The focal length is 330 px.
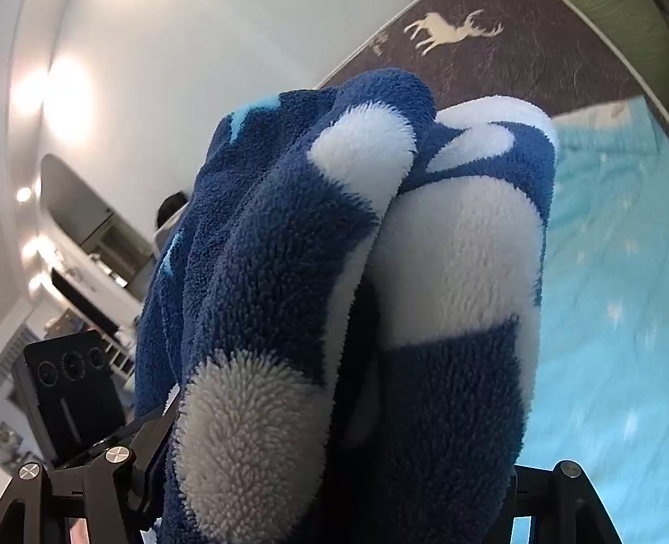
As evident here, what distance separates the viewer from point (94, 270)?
2662mm

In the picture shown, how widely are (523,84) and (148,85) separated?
147.3 centimetres

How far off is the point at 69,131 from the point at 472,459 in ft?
7.673

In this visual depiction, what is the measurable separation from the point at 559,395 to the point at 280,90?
1.231m

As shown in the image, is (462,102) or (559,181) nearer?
(559,181)

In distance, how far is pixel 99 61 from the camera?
1.105 metres

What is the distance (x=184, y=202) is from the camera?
1498 millimetres

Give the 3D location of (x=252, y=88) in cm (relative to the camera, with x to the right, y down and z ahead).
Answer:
(-29.6, -71.8, 111.4)

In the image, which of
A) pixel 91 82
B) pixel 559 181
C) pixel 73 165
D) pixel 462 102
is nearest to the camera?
pixel 559 181

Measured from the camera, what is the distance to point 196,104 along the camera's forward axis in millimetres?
1204

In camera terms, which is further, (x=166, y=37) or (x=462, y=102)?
(x=166, y=37)

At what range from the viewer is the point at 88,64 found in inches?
44.13

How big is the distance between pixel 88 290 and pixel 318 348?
3.872 m

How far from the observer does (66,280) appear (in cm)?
290.4

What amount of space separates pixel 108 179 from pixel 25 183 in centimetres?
119.0

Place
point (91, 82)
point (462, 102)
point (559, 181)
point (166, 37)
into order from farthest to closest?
1. point (91, 82)
2. point (166, 37)
3. point (462, 102)
4. point (559, 181)

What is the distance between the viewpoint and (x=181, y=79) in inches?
44.96

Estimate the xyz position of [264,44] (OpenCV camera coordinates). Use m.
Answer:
(-0.227, -0.841, 0.988)

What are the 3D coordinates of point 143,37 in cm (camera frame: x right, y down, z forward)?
(-79.2, -107.3, 101.6)

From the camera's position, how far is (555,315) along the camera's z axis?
32.1cm

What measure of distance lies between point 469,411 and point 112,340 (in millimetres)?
4585

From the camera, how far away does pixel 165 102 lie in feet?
4.022

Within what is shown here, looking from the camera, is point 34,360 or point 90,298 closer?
point 34,360
